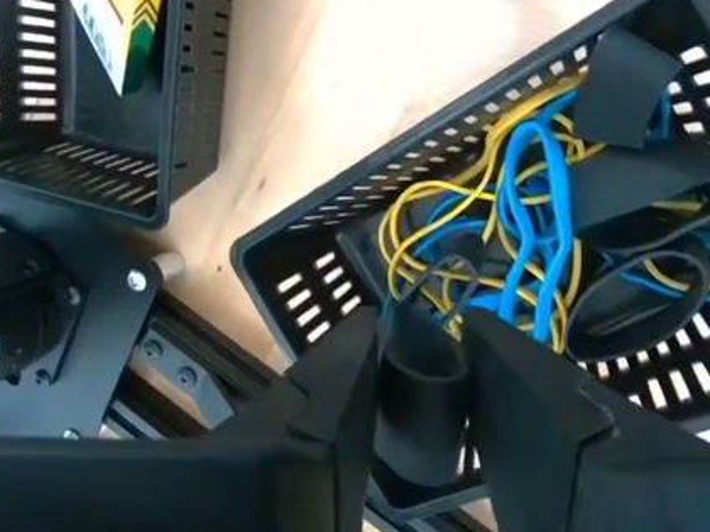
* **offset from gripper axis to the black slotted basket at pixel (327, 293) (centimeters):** left: 2.6, down: 3.7
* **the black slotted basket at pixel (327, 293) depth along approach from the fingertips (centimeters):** 9.5
